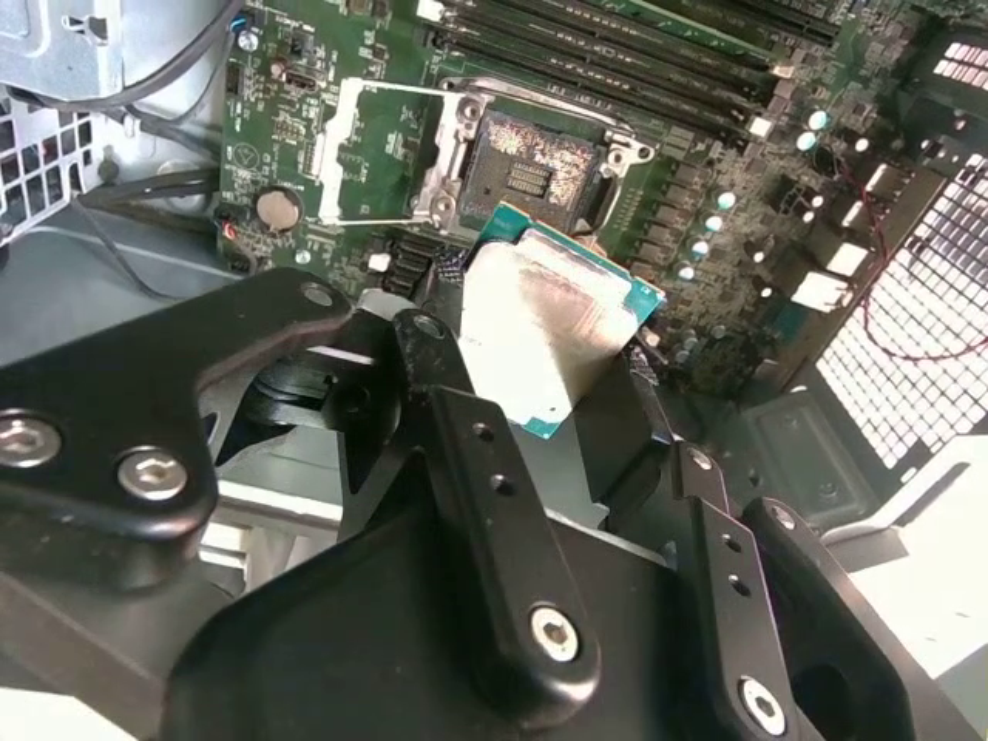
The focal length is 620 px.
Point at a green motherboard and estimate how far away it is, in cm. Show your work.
Position in the image: (681, 135)
Endpoints: (221, 198), (839, 198)
Size in pixels = 839 - 221 = 618 px
Real size ≈ 30.1 cm
Depth = focal length * real size / size in pixels = 620 * 30.1 / 618 = 30.2 cm
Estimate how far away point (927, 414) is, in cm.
23.7
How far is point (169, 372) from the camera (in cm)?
7.3
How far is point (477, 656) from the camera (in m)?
0.061
